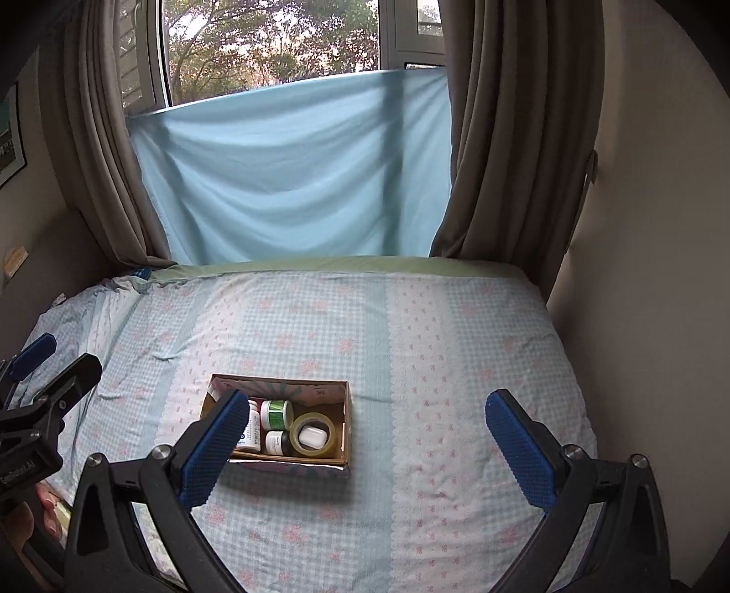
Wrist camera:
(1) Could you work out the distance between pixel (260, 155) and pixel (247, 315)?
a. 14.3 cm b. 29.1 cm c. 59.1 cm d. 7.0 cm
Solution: c
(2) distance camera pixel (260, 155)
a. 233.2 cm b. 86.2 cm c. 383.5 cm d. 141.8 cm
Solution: b
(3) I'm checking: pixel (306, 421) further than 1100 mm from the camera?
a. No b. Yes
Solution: a
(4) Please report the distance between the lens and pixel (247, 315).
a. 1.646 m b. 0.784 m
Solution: b
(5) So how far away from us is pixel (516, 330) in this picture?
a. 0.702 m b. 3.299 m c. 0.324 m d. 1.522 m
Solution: a
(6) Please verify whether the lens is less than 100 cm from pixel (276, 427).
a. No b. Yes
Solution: b
